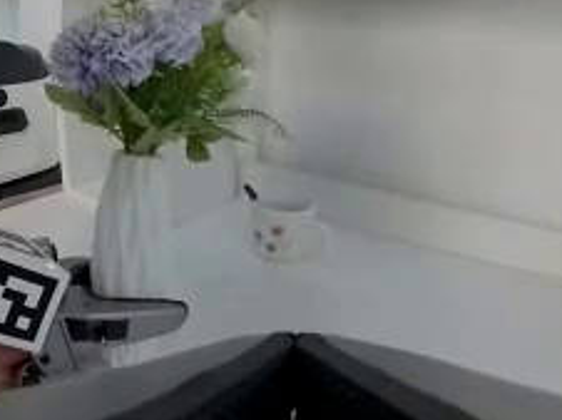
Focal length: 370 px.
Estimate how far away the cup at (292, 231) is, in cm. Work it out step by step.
Actual span ≈ 11.4 cm
Opposite edges: (252, 231), (329, 231)
Span in the image = 329 - 252 = 77 px
Depth = focal length · actual span / span in the image = 370 · 11.4 / 77 = 54.8 cm
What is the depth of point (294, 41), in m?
0.710
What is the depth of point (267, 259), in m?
0.555
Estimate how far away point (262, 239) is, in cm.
54.7
